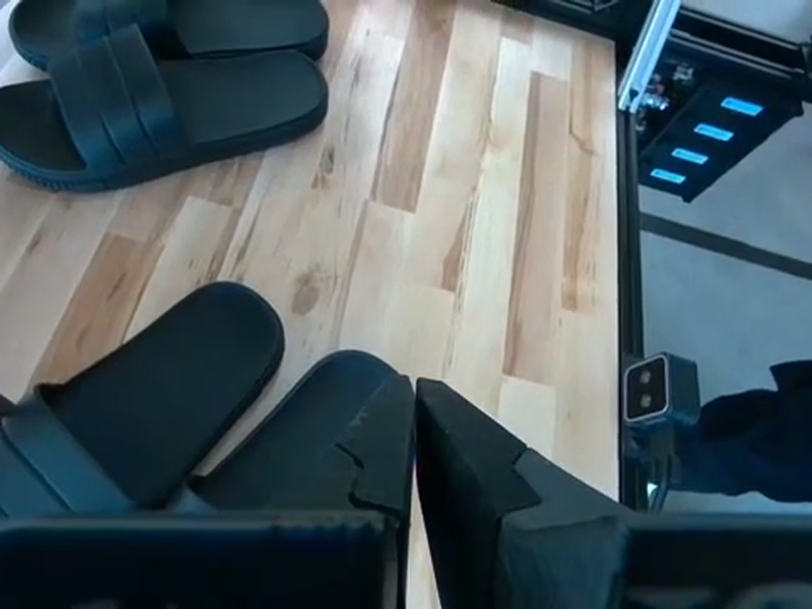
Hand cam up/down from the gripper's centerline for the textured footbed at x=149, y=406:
Down
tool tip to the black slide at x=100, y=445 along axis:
15 cm
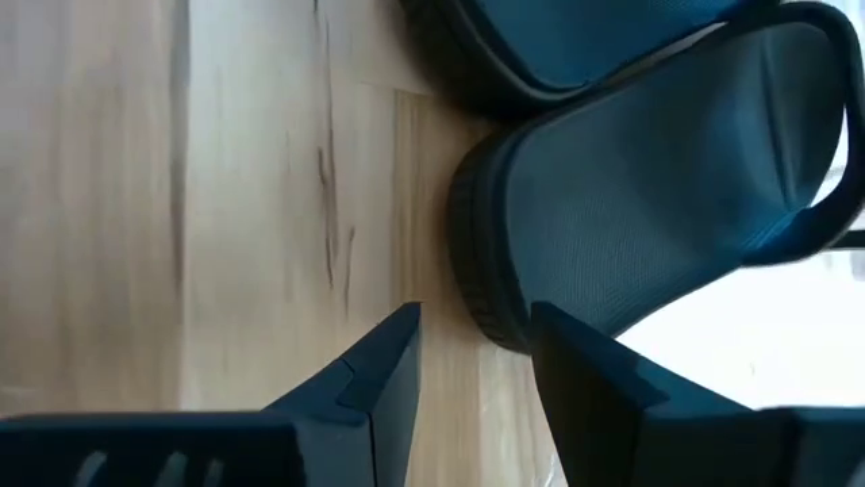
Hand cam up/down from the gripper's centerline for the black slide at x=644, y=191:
Up
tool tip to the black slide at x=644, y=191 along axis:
6 cm
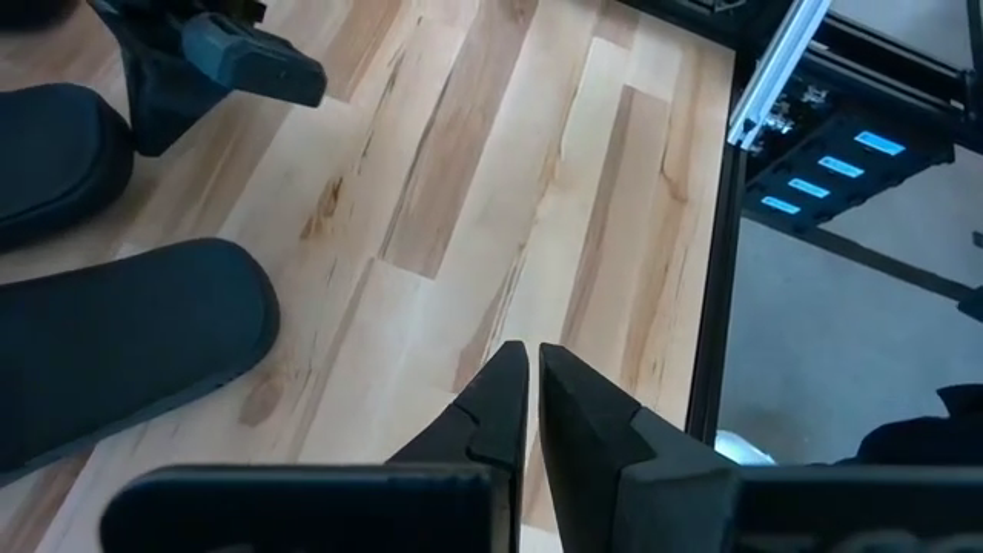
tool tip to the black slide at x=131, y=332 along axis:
13 cm
